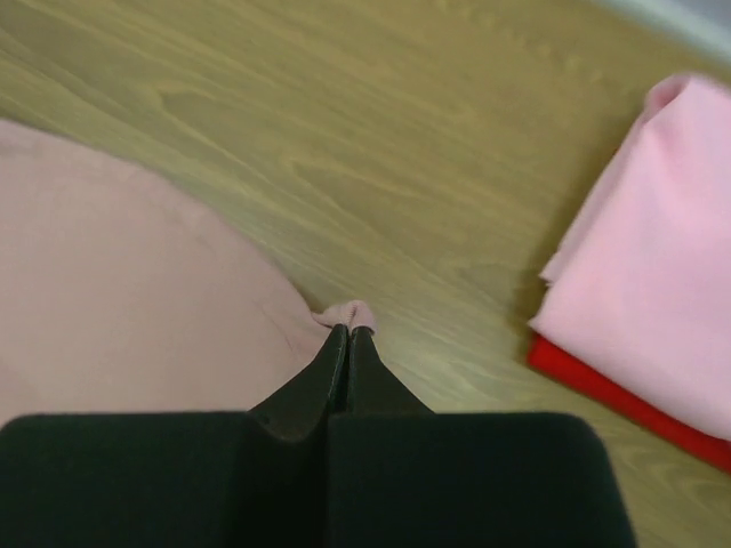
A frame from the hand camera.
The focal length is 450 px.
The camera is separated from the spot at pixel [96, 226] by 11.1in.
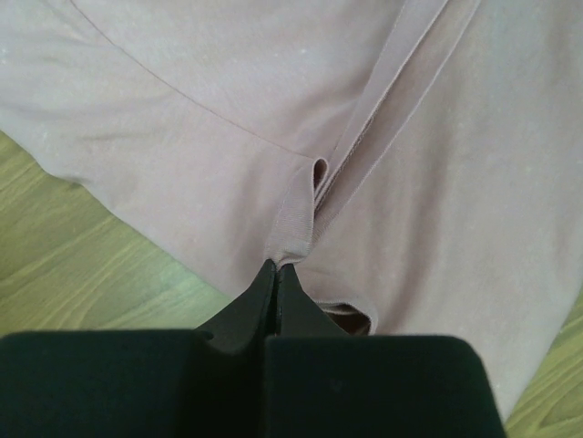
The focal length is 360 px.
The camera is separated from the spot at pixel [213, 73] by 8.5in.
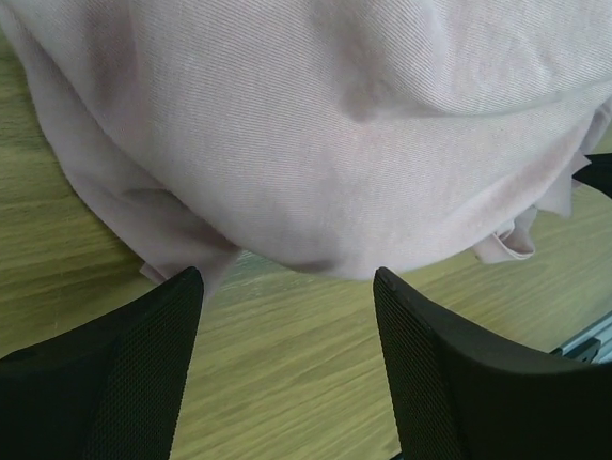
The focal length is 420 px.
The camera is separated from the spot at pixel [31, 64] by 4.4in.
